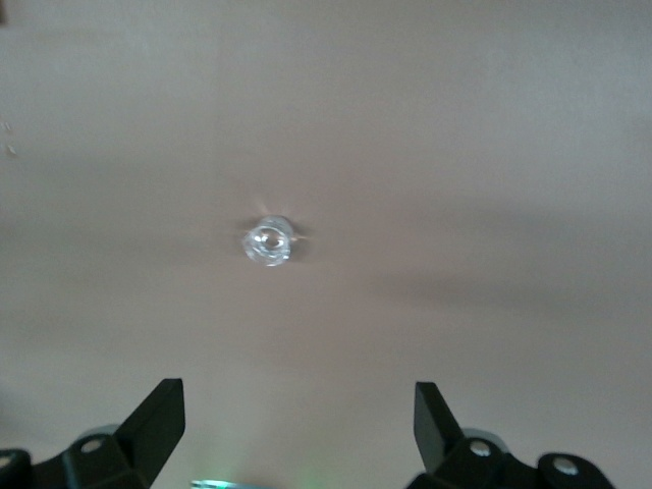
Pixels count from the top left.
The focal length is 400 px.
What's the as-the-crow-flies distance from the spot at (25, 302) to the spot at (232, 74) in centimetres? 42.4 cm
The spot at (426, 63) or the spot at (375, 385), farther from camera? The spot at (375, 385)
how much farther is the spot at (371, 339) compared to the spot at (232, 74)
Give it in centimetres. 10.4 cm
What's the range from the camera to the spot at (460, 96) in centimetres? 43.8 cm
